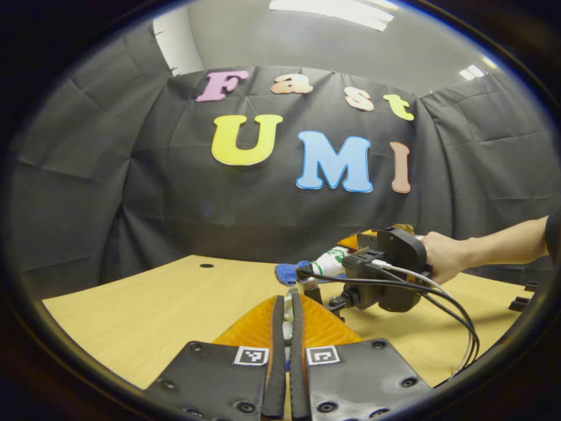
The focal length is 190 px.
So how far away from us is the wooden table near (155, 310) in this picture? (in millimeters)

278

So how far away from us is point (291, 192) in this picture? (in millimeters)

828

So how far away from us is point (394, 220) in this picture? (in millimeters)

837

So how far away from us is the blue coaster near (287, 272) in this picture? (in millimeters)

620

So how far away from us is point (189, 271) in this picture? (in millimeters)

592

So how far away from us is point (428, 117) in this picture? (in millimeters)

869

